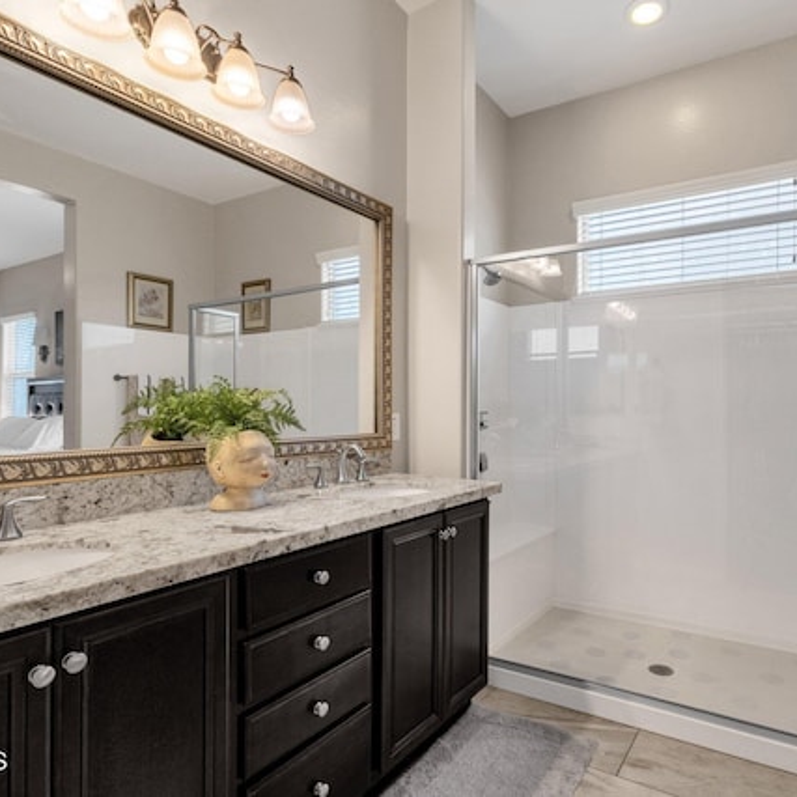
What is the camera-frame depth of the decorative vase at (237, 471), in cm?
145.4
